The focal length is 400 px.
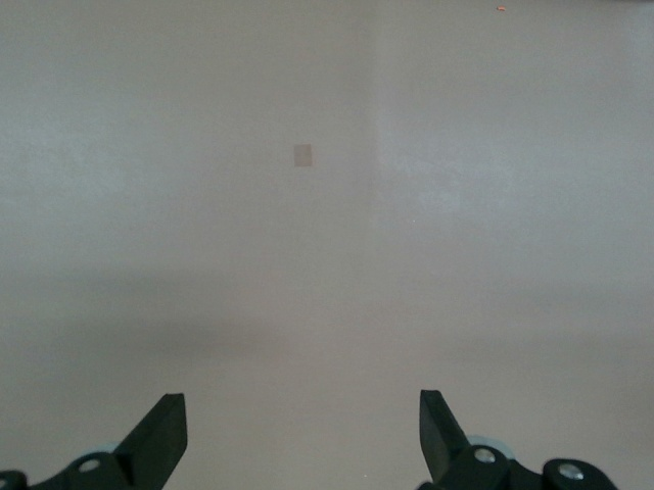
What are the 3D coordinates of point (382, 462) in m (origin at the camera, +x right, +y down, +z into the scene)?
(0.078, 0.316, 0.582)

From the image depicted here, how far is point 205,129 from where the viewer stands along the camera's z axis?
52.3 centimetres

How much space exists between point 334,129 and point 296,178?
0.273 ft

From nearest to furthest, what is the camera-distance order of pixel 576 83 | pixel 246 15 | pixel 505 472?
pixel 505 472
pixel 246 15
pixel 576 83

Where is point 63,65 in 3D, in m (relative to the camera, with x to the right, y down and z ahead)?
(-0.342, -0.236, 0.505)

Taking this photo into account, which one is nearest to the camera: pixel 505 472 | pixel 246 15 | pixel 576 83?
pixel 505 472

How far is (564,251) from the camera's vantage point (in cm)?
56.9

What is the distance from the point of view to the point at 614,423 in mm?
598

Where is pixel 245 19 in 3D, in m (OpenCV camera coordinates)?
(-0.110, -0.300, 0.513)

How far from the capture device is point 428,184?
54.8cm

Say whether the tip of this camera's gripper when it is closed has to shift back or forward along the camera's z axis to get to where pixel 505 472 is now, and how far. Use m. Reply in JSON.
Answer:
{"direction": "back", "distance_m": 0.067}

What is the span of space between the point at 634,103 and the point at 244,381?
0.675 metres

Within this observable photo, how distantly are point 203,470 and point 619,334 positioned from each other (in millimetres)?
644

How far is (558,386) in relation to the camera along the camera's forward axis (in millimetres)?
587

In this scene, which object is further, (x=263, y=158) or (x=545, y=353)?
(x=545, y=353)

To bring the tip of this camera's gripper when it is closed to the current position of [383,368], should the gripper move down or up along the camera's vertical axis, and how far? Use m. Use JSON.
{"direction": "down", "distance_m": 0.108}

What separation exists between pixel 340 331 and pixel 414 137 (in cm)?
28.8

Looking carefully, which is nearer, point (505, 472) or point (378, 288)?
point (505, 472)

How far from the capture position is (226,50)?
1.690 feet

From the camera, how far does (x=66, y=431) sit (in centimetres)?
54.9

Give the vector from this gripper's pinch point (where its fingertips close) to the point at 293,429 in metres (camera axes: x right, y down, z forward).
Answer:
(-0.042, 0.198, 0.405)

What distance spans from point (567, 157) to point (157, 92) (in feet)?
1.865

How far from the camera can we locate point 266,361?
21.94 inches

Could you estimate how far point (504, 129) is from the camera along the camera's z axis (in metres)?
0.547

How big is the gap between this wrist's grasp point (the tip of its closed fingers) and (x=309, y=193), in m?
0.400

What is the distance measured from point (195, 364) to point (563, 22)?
0.694 metres

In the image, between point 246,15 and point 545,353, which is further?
point 545,353
